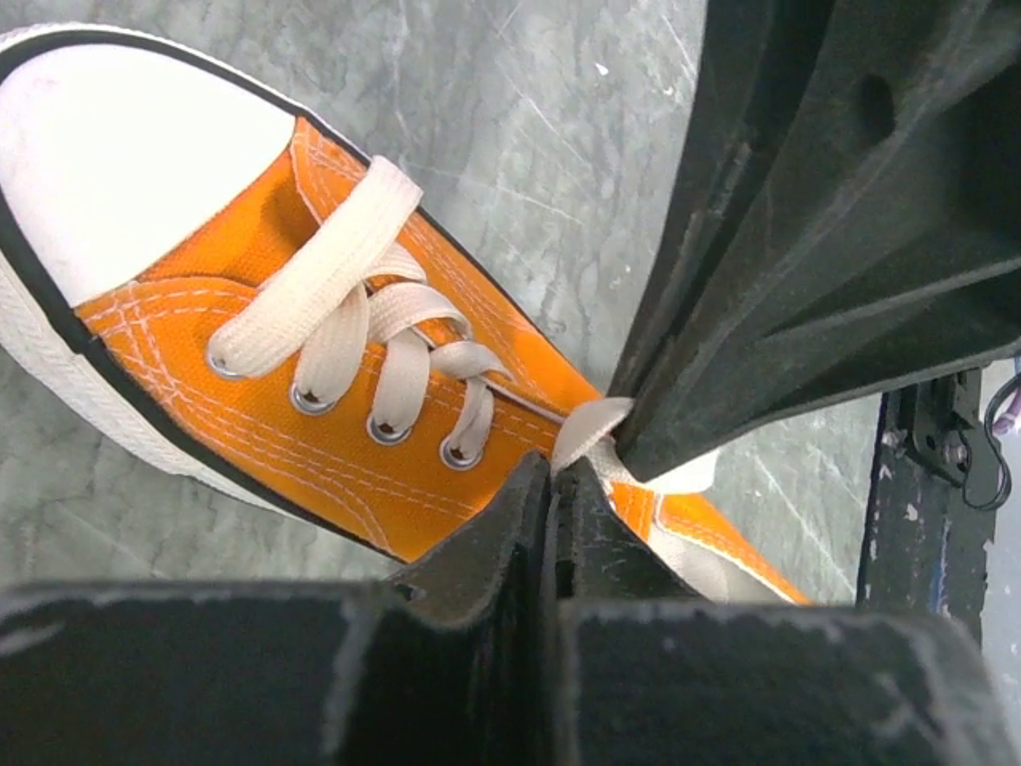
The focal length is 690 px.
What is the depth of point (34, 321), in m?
0.123
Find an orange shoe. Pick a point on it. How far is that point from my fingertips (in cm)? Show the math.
Where the fingertips would meet: at (560, 468), depth ≈ 14.9 cm
Orange shoe: at (297, 304), depth ≈ 12.8 cm
Forward = object depth − fingertip depth = 12.8 − 14.9 = -2.1 cm
Right of the fingertips ≈ -4.8 cm
Down from the fingertips ≈ -3.3 cm
Distance = √(forward² + right² + down²) = √((-2.1)² + (-4.8)² + (-3.3)²) = 6.2 cm
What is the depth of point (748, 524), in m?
0.283
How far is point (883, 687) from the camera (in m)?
0.031
